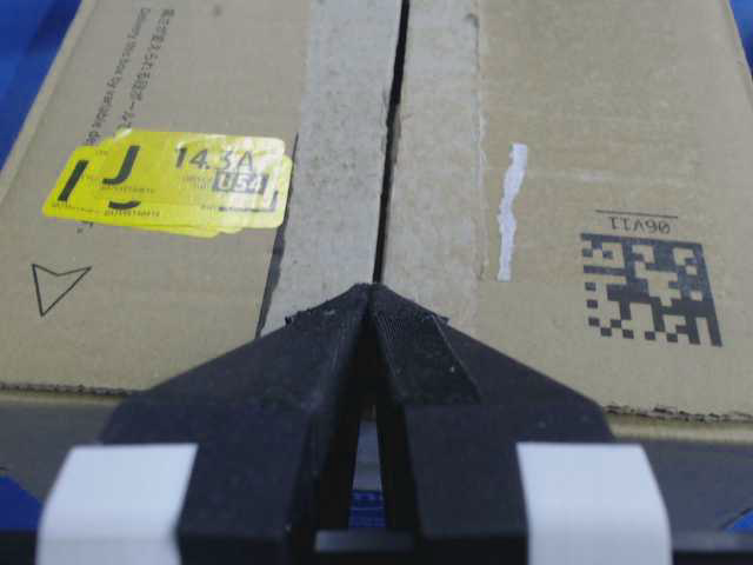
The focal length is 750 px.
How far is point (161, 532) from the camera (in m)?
0.064
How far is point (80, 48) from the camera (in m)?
0.230
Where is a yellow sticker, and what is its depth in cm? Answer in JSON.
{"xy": [178, 178], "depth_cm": 19.8}
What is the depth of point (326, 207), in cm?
19.1
